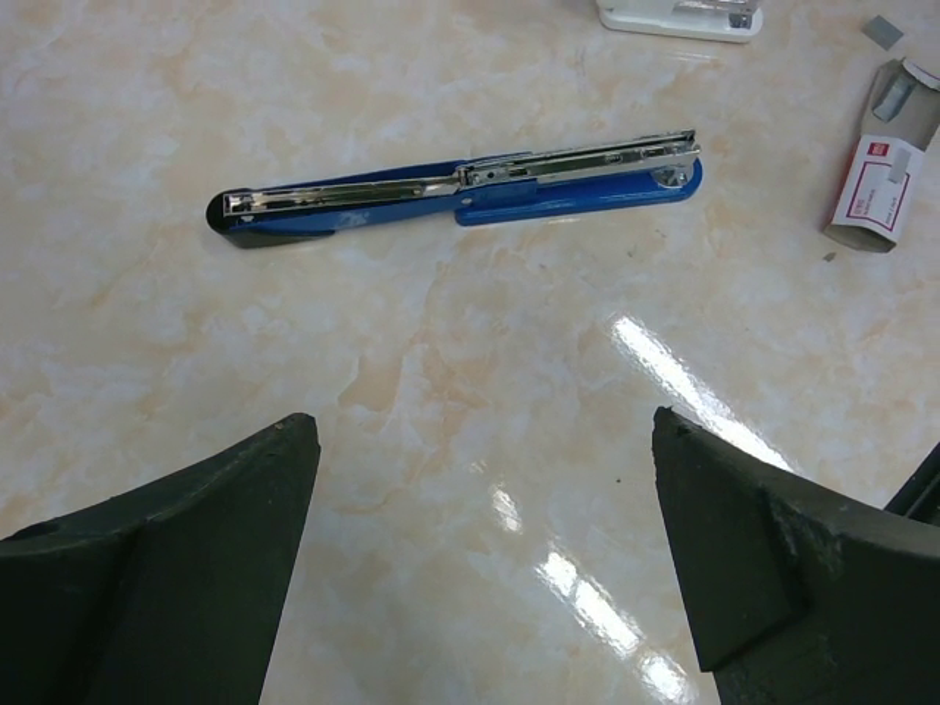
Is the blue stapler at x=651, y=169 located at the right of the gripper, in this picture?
Yes.
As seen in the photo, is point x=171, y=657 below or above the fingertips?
In the photo, point x=171, y=657 is below the fingertips.
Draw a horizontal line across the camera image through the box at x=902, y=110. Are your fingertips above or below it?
In the camera image, the fingertips are below the box at x=902, y=110.
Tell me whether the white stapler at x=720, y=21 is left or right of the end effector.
Right for the white stapler at x=720, y=21.
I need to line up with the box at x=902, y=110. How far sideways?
Should be 0.270 m to the right.
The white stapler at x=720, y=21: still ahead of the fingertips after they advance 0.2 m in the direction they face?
Yes.
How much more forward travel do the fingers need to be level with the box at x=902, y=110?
Around 0.277 m to go.
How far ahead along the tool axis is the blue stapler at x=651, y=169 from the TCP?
0.217 m from the fingertips.
